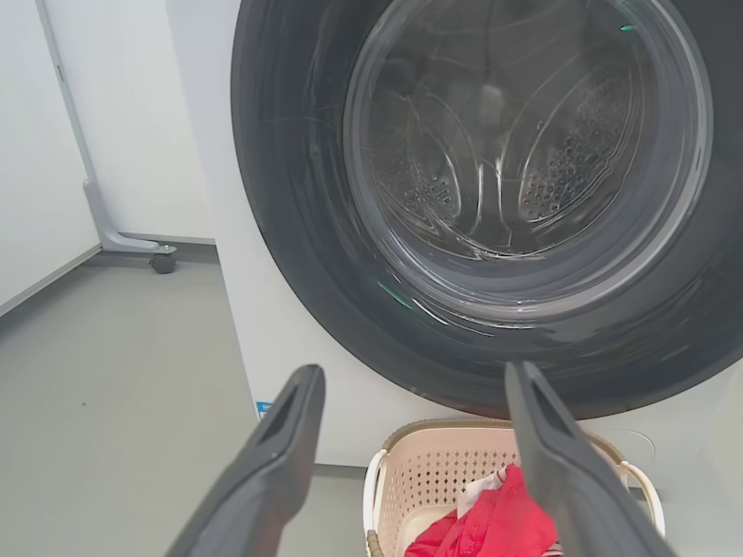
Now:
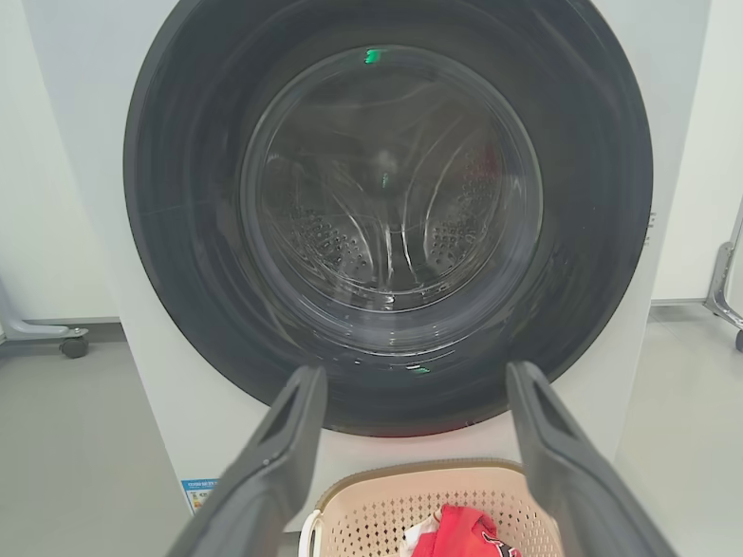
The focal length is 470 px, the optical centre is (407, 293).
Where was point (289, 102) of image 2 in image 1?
[404, 18]
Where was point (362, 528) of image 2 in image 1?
[424, 474]
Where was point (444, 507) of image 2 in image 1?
[509, 467]
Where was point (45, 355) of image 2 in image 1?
[136, 268]
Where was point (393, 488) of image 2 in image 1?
[459, 439]
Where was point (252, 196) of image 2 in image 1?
[353, 122]
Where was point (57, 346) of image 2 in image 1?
[147, 261]
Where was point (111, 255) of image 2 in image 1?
[207, 172]
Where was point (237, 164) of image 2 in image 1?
[341, 85]
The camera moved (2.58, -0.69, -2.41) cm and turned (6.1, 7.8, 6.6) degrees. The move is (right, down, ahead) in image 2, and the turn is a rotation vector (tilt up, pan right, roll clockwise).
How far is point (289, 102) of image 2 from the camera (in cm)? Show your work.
Match in image 1: (404, 18)
Lens distortion: small
Corrected for the turn = (404, 18) rotated by (-6.1, -7.8, -6.6) degrees = (314, 84)
Disparity in x = 314 - 289 = 25 px
Pixels from centre = 314 - 407 = -93 px
Depth = (focal length × move right - pixels from centre × move ahead) / disparity = (470 × 2.58 - (-93) × (-2.41)) / 25 = (1212.6 - 224.13) / 25 = 988.47 / 25 = 39.5 cm
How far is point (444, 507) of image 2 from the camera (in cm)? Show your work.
Match in image 1: (509, 467)
Lens distortion: small
Corrected for the turn = (509, 467) rotated by (-6.1, -7.8, -6.6) degrees = (469, 512)
Disparity in x = 469 - 444 = 25 px
Pixels from centre = 469 - 407 = 62 px
Depth = (focal length × move right - pixels from centre × move ahead) / disparity = (470 × 2.58 - 62 × (-2.41)) / 25 = (1212.6 - (-149.42)) / 25 = 1362.02 / 25 = 54.5 cm
